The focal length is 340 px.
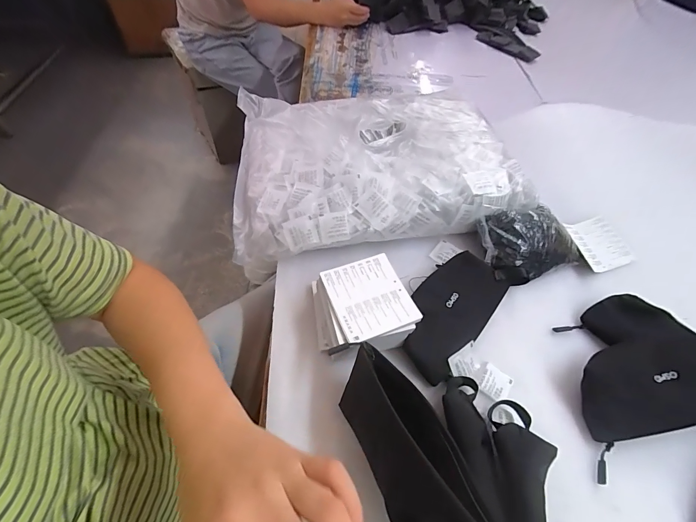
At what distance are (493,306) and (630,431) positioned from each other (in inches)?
7.58

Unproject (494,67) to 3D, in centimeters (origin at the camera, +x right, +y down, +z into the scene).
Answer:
(41.0, -54.2, 94.9)

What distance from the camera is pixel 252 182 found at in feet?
1.744

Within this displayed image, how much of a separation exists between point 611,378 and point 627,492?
11.4cm

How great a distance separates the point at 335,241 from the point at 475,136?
307 mm

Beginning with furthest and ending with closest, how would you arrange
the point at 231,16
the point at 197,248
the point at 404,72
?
the point at 197,248 → the point at 231,16 → the point at 404,72

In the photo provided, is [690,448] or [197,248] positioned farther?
[197,248]

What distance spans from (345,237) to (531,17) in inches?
49.97

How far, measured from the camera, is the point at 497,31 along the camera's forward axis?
3.533ft

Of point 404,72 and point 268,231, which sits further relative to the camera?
point 404,72

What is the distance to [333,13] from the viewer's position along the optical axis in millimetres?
964

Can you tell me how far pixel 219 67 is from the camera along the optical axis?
131.4 centimetres

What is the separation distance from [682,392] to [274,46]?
1.545 meters

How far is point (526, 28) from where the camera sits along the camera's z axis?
3.646 feet

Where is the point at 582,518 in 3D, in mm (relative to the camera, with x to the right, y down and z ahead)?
(239, 263, 345)

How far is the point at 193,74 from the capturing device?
4.593ft

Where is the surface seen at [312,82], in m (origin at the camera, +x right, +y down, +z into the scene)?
(-0.085, -0.431, 0.818)

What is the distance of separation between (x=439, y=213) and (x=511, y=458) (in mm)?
310

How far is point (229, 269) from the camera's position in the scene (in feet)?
4.674

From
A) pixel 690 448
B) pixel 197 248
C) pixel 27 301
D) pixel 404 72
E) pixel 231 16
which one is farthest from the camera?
pixel 197 248

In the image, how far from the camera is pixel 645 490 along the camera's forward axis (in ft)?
1.168

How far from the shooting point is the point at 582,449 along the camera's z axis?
0.378 meters

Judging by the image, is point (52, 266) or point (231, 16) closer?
point (52, 266)
